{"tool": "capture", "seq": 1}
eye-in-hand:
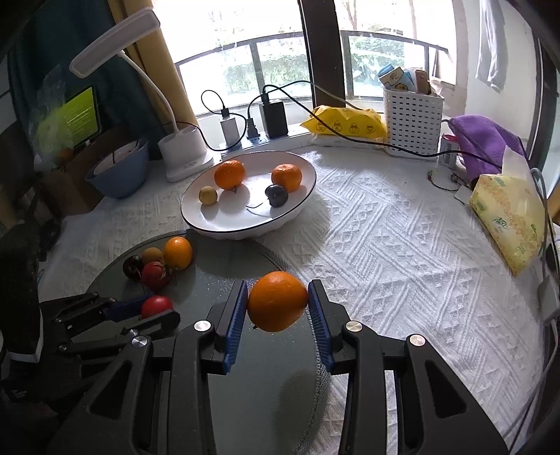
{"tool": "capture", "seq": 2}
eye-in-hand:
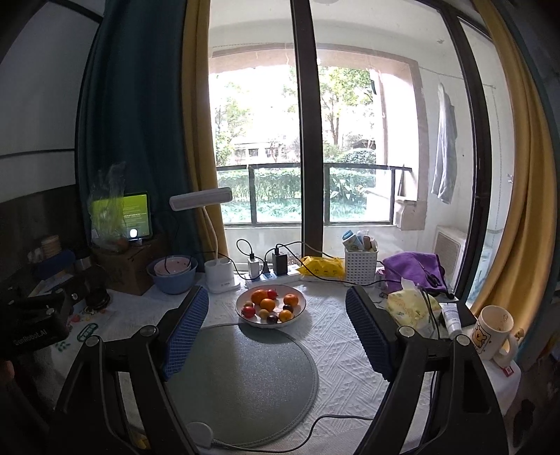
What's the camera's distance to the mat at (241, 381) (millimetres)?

About 309mm

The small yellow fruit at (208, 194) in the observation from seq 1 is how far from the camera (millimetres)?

About 275mm

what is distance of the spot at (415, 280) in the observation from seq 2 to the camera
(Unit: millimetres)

About 493mm

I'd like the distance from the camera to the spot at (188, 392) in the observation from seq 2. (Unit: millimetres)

About 271mm

